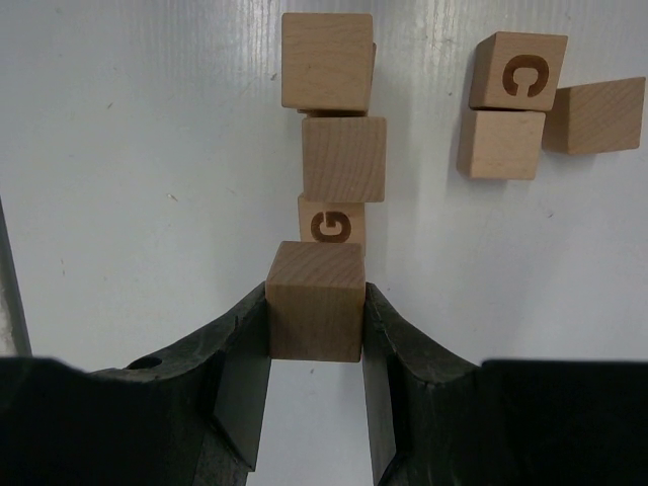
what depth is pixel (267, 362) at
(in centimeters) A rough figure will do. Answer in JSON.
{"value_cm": 13}
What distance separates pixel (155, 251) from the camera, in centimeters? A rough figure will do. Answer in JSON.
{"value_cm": 24}
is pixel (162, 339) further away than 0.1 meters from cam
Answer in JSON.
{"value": true}
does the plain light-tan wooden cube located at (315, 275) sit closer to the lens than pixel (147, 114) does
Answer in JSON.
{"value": true}
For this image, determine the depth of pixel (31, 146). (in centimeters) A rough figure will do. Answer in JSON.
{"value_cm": 23}
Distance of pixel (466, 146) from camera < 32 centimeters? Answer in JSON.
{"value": true}
